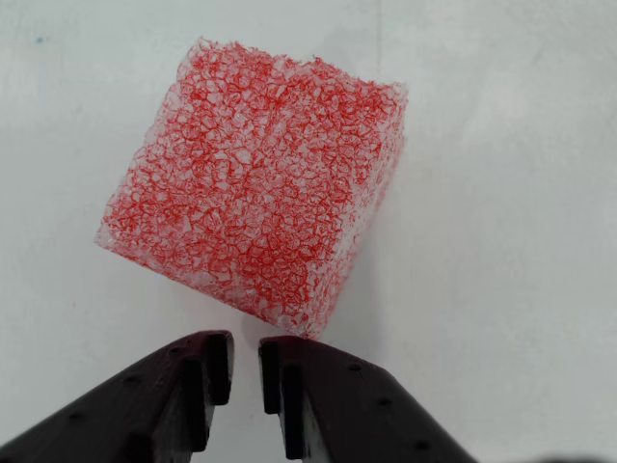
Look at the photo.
Operator: i need the depth for the cube at <253, 183>
I need it in cm. Return JSON.
Robot: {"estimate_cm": 13}
Operator: i need the depth for the surface at <592, 157>
I need it in cm. Return JSON.
Robot: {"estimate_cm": 16}
Operator: i need the depth for the surface at <560, 25>
I need it in cm. Return JSON.
Robot: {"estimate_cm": 16}
Operator: i need the depth for the surface at <306, 310>
I need it in cm. Return JSON.
Robot: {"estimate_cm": 12}
